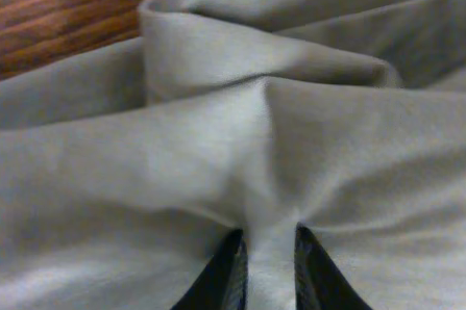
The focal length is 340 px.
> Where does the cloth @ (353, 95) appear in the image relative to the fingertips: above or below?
above
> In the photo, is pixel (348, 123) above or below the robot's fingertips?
above
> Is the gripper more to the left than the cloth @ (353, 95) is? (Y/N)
Y
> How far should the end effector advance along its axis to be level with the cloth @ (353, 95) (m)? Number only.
0.032
